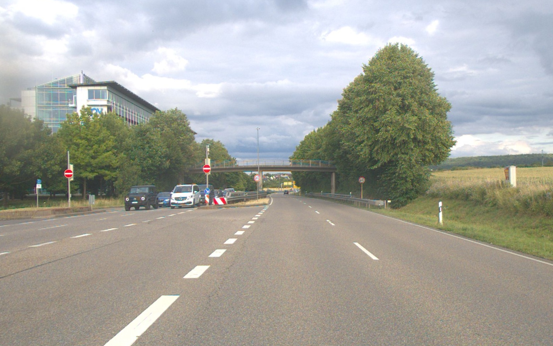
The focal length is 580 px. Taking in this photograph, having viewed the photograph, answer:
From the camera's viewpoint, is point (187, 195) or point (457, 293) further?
point (187, 195)

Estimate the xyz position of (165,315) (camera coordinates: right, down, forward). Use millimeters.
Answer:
(-1341, 1647, 7013)

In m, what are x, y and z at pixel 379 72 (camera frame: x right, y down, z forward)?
(8.65, -8.07, 48.19)

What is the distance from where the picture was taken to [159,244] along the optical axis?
52.5ft

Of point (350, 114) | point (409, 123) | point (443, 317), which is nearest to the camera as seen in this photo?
point (443, 317)

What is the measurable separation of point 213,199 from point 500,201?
23881 millimetres

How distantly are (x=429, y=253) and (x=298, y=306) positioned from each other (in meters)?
7.00

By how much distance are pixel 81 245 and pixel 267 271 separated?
24.0ft

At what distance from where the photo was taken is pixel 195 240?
17.0 m

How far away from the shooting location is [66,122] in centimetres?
7763

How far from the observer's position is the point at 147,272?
1055 cm

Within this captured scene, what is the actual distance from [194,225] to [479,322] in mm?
18227

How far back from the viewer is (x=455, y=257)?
1312 cm

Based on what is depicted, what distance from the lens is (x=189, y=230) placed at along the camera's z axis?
820 inches

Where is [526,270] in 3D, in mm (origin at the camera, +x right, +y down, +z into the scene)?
(4845, 1788, 10904)

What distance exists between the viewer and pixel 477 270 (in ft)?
35.8

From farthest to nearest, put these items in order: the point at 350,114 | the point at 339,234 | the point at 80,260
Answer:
1. the point at 350,114
2. the point at 339,234
3. the point at 80,260

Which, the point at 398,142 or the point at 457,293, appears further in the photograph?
the point at 398,142

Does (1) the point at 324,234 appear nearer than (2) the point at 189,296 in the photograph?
No

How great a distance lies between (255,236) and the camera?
18.4 metres

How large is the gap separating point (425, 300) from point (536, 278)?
10.5 ft

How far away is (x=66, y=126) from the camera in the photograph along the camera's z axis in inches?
3041

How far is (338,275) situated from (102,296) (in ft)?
13.2
